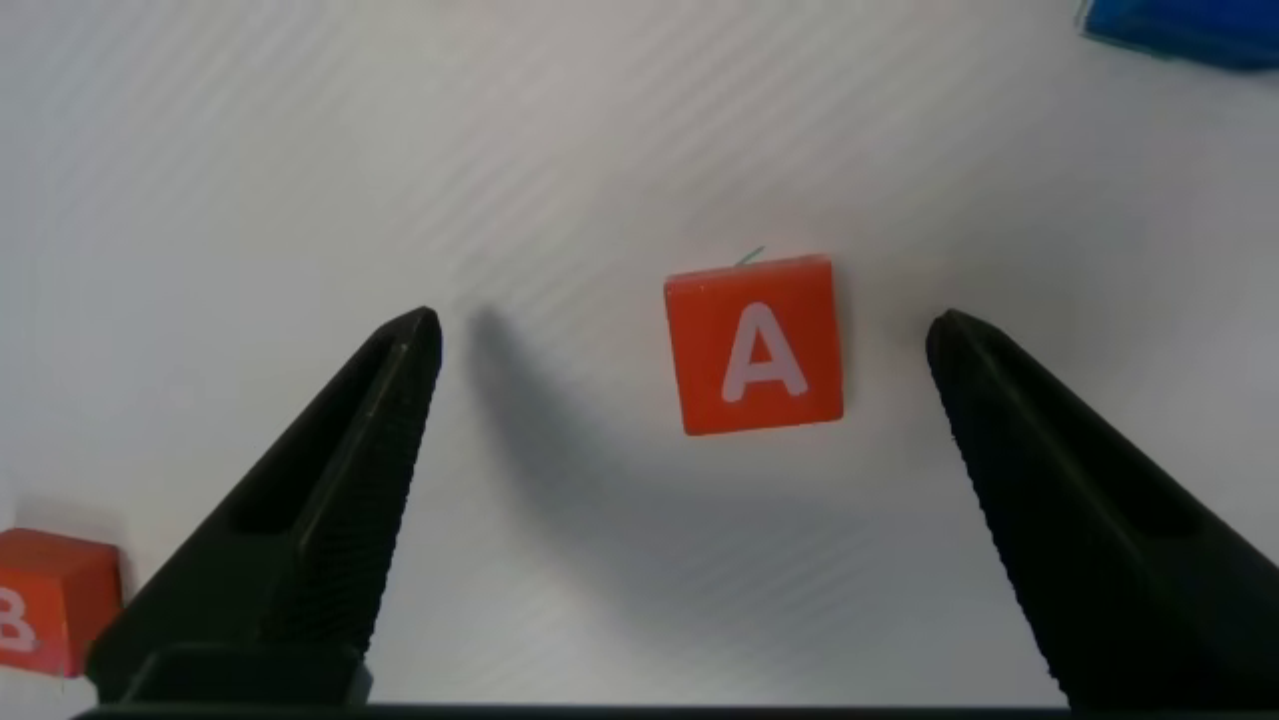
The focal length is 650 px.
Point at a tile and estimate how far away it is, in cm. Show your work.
Position in the image: (754, 345)
Opposite edges: (673, 354), (838, 336)
Size in the image = √((838 - 673)² + (354 - 336)²) = 166 px
Physical size ≈ 3.0 cm
Depth = focal length · physical size / size in the image = 650 · 3.0 / 166 = 11.7 cm
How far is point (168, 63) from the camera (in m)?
0.131
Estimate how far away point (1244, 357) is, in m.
0.122
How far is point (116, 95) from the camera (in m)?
0.134
